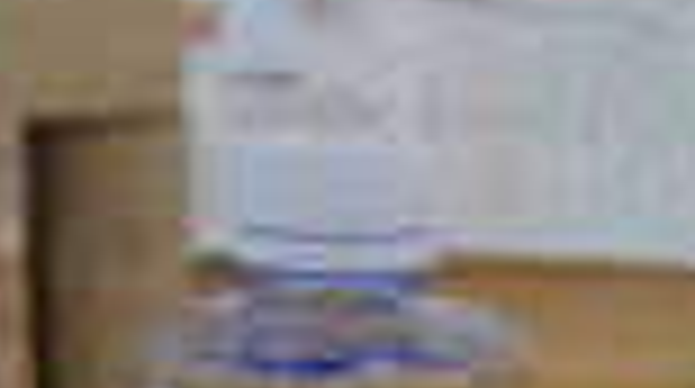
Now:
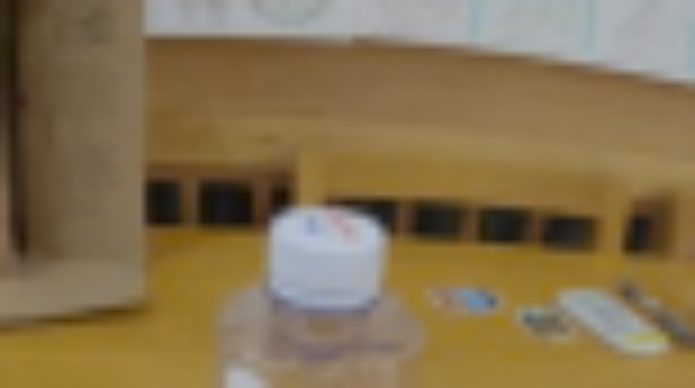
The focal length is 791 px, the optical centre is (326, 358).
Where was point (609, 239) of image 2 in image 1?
out of view
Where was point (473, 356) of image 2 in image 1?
out of view
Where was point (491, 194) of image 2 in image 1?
out of view
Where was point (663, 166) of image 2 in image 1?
out of view
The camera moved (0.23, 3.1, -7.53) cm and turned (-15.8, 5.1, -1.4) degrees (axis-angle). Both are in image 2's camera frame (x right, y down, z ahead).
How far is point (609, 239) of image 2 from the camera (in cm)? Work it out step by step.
In image 1: out of view, so can't triangulate
Depth ~ 81.4 cm
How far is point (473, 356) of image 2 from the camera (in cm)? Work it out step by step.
In image 1: out of view, so can't triangulate
Depth ~ 57.1 cm
